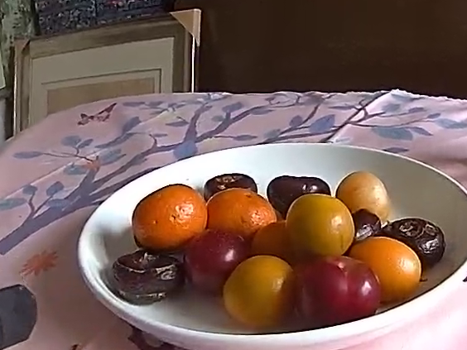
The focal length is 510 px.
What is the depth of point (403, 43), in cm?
115.8
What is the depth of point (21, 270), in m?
0.338
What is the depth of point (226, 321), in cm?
27.0
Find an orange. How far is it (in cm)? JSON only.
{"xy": [172, 215], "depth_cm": 28.6}
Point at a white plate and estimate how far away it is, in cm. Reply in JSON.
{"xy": [440, 203], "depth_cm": 35.0}
